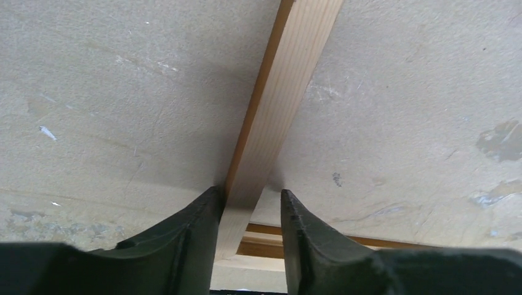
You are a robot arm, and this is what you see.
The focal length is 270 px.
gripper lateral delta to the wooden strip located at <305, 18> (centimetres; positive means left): -2.2
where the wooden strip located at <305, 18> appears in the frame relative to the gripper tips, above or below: above
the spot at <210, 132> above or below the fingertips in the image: above
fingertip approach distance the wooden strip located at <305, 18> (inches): 0.6
